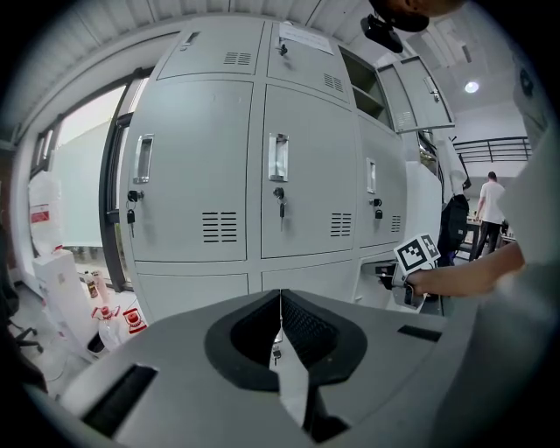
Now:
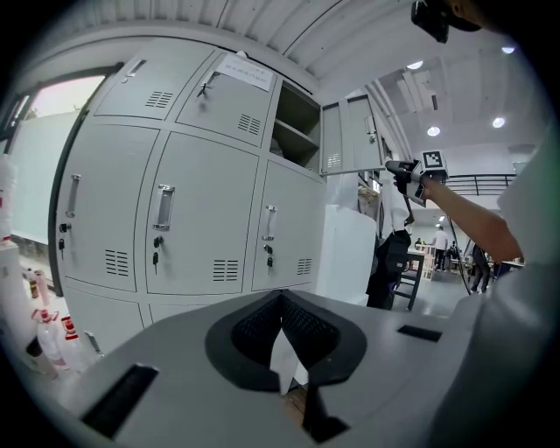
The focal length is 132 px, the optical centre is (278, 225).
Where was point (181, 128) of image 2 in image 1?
[275, 81]
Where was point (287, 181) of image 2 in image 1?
[376, 136]
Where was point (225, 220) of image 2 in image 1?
[338, 171]
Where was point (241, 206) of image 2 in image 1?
[348, 157]
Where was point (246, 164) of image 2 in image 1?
[343, 118]
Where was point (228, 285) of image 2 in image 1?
[343, 241]
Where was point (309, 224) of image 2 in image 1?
[396, 180]
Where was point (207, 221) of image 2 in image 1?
[324, 172]
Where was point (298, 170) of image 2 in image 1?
[381, 126]
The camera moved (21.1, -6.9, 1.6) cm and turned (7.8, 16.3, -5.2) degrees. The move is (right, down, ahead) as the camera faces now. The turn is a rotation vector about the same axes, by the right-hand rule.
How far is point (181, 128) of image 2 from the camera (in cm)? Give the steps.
In image 1: (275, 81)
Lens distortion: too large to triangulate
Depth ≈ 25.7 cm
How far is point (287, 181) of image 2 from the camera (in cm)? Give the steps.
In image 1: (376, 136)
Lens distortion: too large to triangulate
Depth ≈ 44.0 cm
